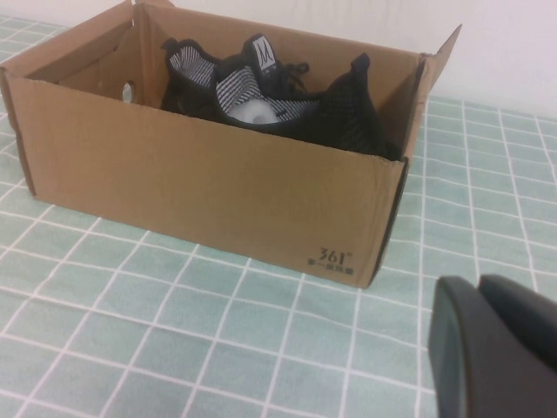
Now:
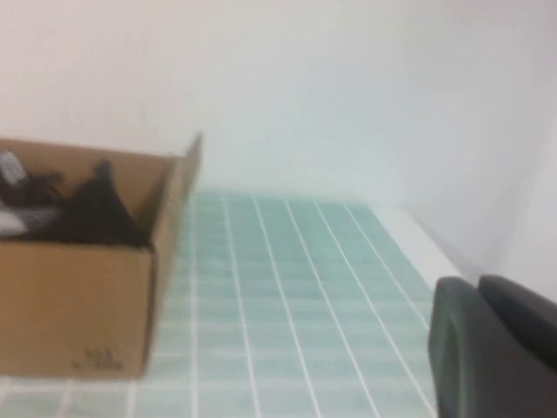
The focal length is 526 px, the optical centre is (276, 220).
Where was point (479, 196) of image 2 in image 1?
out of view
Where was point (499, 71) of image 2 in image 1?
out of view
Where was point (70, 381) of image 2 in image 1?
[302, 275]
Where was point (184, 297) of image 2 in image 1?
[413, 211]
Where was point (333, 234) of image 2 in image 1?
out of view
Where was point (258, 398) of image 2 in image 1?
hidden
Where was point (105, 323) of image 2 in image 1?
[344, 229]
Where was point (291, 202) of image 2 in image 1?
[544, 119]
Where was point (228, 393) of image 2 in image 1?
hidden
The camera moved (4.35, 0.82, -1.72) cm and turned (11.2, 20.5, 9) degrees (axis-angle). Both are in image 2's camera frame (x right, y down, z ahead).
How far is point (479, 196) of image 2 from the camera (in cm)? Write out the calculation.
Same point in image 1: out of view, so can't triangulate
Depth by eye ≈ 75.9 cm
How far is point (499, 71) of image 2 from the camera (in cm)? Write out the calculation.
Same point in image 1: out of view, so can't triangulate
Depth by eye ≈ 68.5 cm
